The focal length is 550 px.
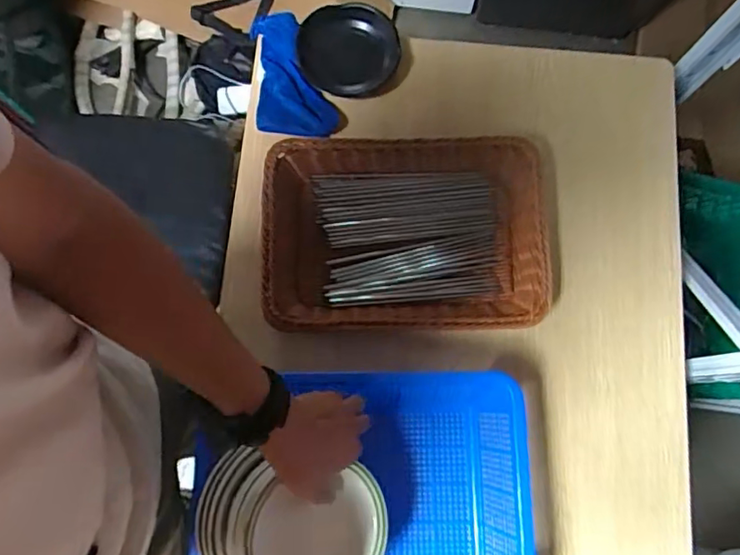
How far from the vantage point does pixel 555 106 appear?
781mm

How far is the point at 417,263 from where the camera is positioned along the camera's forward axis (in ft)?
2.30

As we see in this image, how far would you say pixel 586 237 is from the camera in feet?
2.43

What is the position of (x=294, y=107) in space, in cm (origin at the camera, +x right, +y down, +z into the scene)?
(-10.6, -23.9, 76.6)

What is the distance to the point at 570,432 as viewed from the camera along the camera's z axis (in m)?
0.69

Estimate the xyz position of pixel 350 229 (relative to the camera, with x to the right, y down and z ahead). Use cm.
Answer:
(-2.5, -6.1, 69.9)

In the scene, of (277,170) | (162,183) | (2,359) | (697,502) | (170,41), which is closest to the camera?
(2,359)

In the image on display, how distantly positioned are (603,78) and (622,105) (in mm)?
48

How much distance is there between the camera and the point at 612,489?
2.209 feet

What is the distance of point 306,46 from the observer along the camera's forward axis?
0.80m

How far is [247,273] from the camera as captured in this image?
0.75 metres

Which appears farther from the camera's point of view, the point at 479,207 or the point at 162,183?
the point at 162,183

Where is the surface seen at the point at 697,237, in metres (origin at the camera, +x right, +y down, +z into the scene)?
(0.715, -0.087, 1.197)

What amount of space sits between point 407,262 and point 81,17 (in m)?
1.45

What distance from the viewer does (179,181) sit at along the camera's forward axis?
3.435ft

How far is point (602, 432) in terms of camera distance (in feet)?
2.26

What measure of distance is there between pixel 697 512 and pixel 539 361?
105.0 centimetres

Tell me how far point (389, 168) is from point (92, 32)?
137.2 cm

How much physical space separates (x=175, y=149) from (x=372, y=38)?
47.6cm

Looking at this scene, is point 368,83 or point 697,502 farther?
point 697,502

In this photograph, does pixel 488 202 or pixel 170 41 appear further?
pixel 170 41

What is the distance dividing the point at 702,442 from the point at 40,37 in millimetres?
2149

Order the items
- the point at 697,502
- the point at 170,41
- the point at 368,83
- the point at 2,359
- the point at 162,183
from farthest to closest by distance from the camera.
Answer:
1. the point at 170,41
2. the point at 697,502
3. the point at 162,183
4. the point at 368,83
5. the point at 2,359
